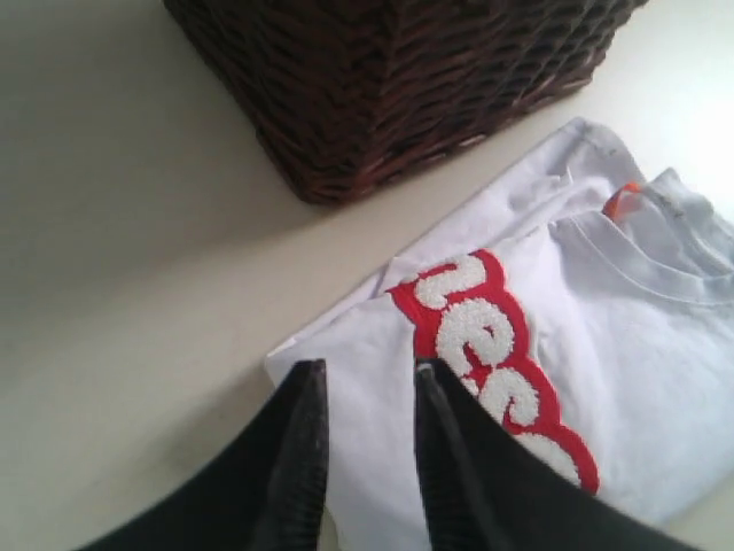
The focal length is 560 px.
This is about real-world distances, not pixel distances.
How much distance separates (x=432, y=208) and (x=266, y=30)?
16.1 centimetres

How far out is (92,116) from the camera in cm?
37.3

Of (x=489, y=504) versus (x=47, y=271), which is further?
(x=47, y=271)

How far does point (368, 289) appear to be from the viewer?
0.351 meters

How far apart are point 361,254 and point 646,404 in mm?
189

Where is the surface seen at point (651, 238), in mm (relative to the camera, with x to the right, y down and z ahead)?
(186, -8, 369)

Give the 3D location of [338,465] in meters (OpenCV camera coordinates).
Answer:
(-0.012, 0.102, 0.268)

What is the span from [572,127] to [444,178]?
0.109 m

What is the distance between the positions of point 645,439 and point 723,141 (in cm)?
27.0

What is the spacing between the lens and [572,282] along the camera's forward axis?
1.192 feet

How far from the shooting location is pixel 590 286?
363 millimetres

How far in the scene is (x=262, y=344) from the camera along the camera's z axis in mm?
330

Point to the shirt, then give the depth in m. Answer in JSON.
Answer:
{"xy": [643, 334], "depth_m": 0.355}

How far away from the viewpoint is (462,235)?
0.368 metres

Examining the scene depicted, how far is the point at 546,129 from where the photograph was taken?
0.431 m

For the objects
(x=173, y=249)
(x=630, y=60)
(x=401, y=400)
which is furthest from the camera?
(x=630, y=60)

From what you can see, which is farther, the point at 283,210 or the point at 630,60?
the point at 630,60

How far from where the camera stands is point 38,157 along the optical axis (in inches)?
13.99
